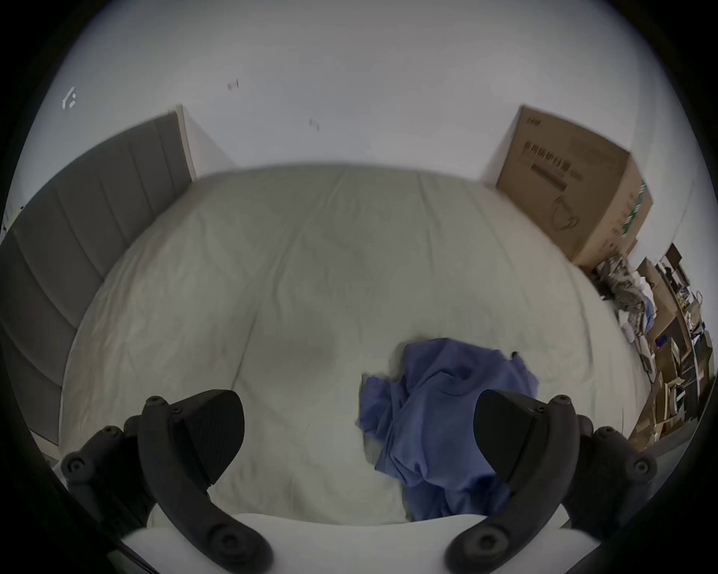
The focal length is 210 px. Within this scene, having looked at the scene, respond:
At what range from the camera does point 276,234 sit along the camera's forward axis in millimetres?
408

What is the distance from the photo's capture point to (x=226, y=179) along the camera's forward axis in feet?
2.14

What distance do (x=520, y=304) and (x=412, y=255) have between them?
0.789 ft

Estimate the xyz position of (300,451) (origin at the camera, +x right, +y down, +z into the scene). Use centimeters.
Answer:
(-6.3, 17.2, 17.4)

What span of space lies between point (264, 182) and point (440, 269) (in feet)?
2.01

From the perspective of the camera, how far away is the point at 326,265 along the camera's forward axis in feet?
1.17

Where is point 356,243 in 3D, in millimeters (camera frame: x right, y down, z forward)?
(-7, -85, 404)

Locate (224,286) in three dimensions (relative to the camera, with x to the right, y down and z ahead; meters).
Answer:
(-0.225, -0.003, 0.308)

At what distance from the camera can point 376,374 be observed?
242mm

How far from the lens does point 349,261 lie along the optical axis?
1.209 ft

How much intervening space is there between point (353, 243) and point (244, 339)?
259mm

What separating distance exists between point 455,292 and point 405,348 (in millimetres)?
152

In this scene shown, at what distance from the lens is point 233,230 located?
0.41 metres

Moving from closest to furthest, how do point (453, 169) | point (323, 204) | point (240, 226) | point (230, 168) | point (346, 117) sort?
point (240, 226)
point (323, 204)
point (346, 117)
point (230, 168)
point (453, 169)

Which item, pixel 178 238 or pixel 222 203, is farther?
pixel 222 203

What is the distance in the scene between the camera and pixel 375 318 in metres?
0.29

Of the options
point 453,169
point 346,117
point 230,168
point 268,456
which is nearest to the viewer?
point 268,456

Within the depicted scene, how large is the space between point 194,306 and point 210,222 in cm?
27.9

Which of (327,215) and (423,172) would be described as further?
(423,172)

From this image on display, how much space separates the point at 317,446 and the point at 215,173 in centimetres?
105.3

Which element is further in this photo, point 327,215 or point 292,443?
point 327,215

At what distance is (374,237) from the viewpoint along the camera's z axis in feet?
1.39

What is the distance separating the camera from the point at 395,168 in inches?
30.97
